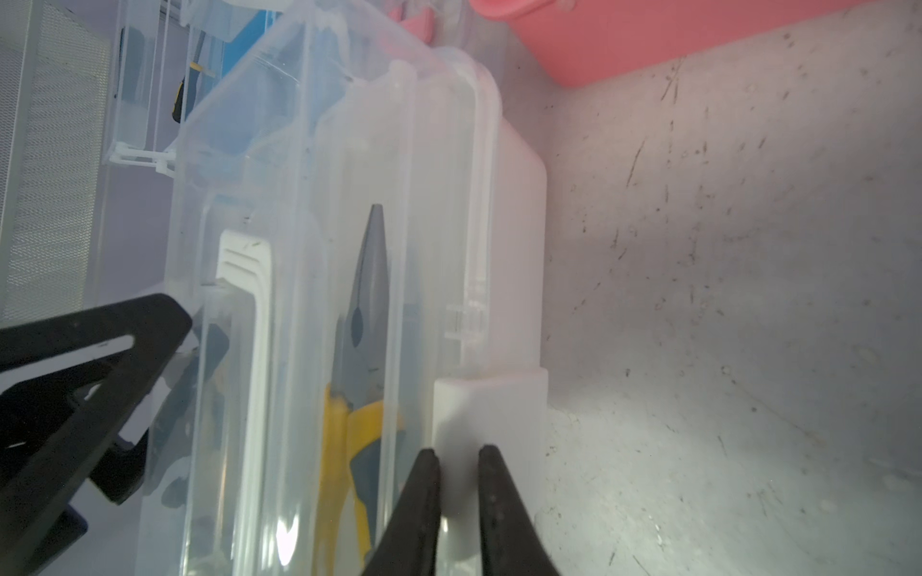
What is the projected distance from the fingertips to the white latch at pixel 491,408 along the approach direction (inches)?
0.3
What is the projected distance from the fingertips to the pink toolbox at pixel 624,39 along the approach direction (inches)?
3.8
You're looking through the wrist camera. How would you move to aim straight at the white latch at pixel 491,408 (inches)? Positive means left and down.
-0.4, -0.6
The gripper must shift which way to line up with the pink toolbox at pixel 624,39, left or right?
right
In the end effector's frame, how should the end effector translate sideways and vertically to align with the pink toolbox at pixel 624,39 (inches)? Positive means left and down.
-2.6, -4.4
